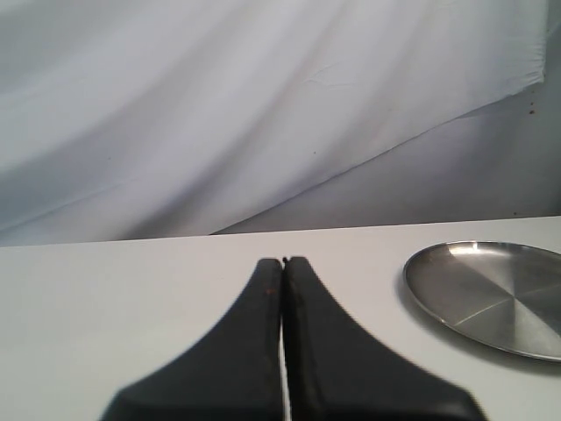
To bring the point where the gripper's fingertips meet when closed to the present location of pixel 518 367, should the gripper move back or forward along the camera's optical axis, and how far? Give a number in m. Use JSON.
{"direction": "forward", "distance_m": 0.194}

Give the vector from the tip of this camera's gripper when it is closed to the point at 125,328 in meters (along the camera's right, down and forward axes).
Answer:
(-0.141, 0.093, 0.275)

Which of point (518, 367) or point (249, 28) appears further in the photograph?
point (249, 28)

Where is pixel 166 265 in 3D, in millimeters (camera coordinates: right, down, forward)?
(-131, 87, 507)

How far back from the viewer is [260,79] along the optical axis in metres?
0.65

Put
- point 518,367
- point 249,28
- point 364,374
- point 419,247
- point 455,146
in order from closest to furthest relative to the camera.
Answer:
1. point 364,374
2. point 518,367
3. point 419,247
4. point 249,28
5. point 455,146

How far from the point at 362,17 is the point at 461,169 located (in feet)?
1.03

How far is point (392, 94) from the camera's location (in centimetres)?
68.4

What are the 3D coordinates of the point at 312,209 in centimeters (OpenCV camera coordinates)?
(5.9, 3.2, 75.7)

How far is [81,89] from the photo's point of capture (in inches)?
24.14

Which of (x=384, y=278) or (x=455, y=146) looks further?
(x=455, y=146)

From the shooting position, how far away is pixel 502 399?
0.29m

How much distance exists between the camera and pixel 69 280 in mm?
487

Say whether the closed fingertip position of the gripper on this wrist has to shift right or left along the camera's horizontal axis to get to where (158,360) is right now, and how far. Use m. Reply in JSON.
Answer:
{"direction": "left", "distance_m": 0.098}

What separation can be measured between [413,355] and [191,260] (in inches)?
10.85

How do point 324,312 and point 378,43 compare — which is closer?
point 324,312

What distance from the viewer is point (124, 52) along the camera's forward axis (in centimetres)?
60.4

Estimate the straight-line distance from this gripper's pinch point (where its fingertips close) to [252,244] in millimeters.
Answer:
433

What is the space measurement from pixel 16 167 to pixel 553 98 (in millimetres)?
841

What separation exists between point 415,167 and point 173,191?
40.9 cm

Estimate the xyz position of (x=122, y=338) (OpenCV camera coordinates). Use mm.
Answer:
(-136, 129, 379)

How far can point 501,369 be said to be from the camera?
31.3 centimetres

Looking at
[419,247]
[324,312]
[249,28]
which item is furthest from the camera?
[249,28]

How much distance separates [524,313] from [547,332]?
0.03 m

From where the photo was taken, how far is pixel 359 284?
0.45 metres

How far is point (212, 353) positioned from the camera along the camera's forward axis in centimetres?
7.0

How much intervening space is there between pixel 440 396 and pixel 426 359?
0.31 meters
